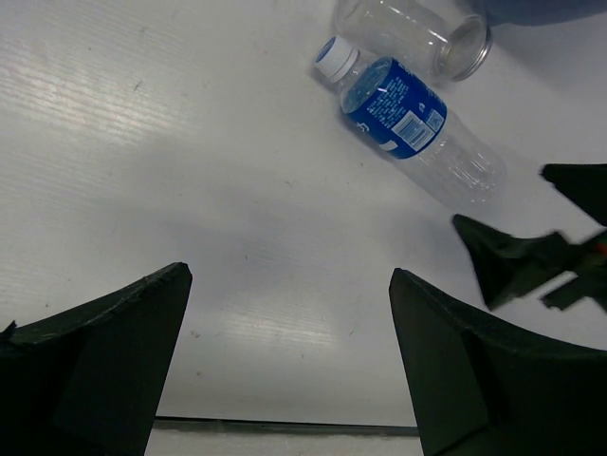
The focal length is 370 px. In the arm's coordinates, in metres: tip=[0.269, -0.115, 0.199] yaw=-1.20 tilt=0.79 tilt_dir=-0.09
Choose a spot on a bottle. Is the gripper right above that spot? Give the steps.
Bottle: at (389, 104)
Spot straight below the gripper: (208, 213)
Gap right in the picture ≈ 0.134 m
Gap up in the picture ≈ 0.087 m
Picture right, in the arm's axes = (cos(yaw), sin(yaw)) = (cos(-1.20), sin(-1.20)) = (0.362, -0.932)
Picture up, in the arm's axes = (-sin(yaw), cos(yaw)) = (0.932, 0.362)
Move = gap right × picture right + gap up × picture up = 0.134 × (0.362, -0.932) + 0.087 × (0.932, 0.362) = (0.130, -0.093) m
Goal = tip + move = (0.269, -0.115) + (0.130, -0.093) = (0.399, -0.208) m
Length of the move = √(0.130² + (-0.093)²) = 0.160 m
Lined up (within 0.02 m)? 0.160 ≥ 0.02, so no
